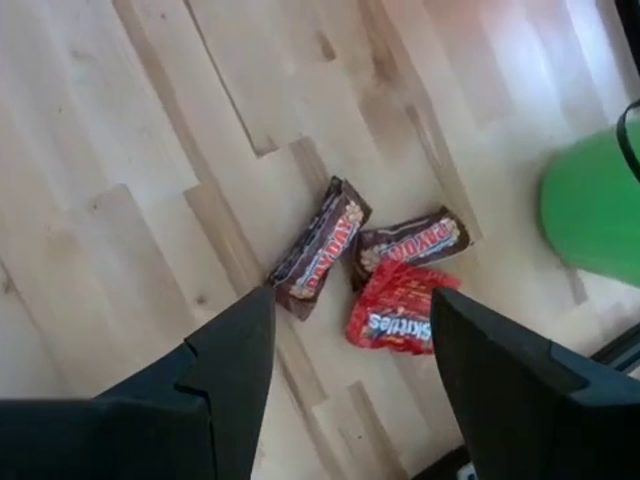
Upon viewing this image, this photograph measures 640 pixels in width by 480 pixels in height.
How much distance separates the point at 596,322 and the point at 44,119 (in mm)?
466

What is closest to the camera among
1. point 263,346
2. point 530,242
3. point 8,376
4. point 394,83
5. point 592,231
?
point 263,346

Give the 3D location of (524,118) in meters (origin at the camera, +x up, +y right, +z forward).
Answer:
(0.104, 0.174, 0.366)

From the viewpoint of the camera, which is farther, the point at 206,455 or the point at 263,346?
the point at 263,346

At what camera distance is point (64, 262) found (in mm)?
280

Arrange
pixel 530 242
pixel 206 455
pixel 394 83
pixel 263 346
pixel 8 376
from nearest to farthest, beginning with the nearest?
1. pixel 206 455
2. pixel 263 346
3. pixel 8 376
4. pixel 394 83
5. pixel 530 242

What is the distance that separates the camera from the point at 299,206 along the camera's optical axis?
31.8 cm

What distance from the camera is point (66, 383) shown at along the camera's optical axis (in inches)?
11.11

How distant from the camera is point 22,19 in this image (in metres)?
0.271

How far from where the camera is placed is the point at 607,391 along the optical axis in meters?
0.061

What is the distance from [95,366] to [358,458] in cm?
20.2

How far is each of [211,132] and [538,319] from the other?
0.308 meters

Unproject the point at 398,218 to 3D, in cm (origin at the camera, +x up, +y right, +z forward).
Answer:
(1.7, 6.1, 33.8)

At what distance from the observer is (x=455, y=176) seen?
0.350 m

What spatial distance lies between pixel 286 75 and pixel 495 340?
27.9cm

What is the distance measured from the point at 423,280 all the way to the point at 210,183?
174mm

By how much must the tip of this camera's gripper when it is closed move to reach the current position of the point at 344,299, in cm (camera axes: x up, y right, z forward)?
(-2.7, 0.7, 21.8)

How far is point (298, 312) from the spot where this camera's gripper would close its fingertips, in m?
0.204

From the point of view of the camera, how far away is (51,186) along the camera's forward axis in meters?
0.278

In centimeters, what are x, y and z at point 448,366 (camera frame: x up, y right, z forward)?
(-2.8, 2.9, 9.7)

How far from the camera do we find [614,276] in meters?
0.319

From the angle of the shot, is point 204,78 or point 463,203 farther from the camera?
point 463,203

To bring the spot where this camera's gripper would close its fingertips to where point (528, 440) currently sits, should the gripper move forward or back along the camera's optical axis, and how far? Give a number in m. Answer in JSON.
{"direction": "back", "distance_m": 0.040}

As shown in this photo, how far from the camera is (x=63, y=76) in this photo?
278mm

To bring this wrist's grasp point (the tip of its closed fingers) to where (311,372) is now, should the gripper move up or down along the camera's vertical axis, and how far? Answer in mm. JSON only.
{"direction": "down", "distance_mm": 80}

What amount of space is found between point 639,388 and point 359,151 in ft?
0.924

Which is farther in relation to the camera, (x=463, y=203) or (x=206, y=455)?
(x=463, y=203)
